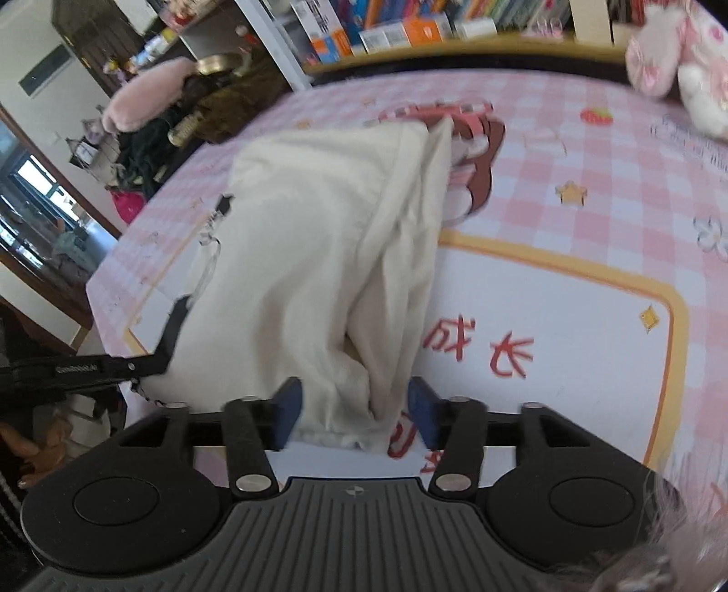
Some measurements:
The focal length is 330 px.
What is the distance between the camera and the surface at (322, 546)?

about 43 mm

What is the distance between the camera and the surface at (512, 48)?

about 326 mm

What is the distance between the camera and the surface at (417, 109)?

about 355 mm

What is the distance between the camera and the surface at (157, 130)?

about 689 mm

